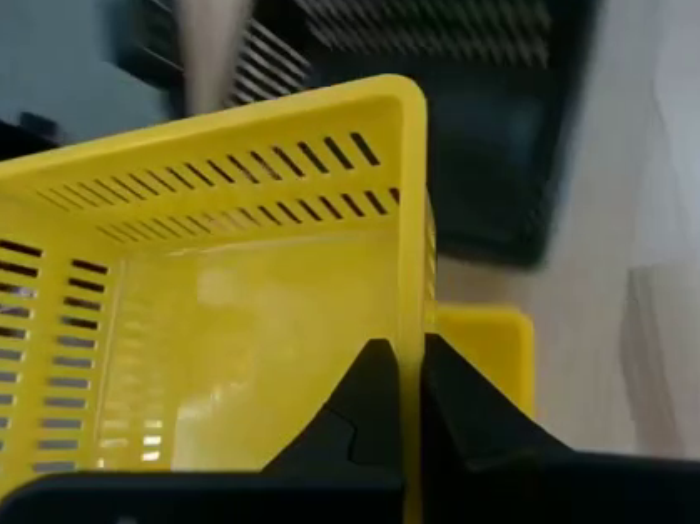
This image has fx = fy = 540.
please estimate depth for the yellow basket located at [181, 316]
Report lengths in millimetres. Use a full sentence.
The depth of the yellow basket located at [181, 316] is 180 mm.

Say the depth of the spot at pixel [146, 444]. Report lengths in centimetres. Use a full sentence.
The spot at pixel [146, 444] has a depth from the camera of 17.3 cm.

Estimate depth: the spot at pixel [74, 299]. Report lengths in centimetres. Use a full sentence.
Along the camera's viewing axis, the spot at pixel [74, 299] is 18.2 cm out.

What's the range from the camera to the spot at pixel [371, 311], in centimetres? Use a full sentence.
The range from the camera to the spot at pixel [371, 311] is 15.4 cm.

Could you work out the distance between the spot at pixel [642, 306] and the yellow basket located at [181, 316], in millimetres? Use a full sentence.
The distance from the spot at pixel [642, 306] to the yellow basket located at [181, 316] is 227 mm.

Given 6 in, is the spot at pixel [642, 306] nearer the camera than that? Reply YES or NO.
NO

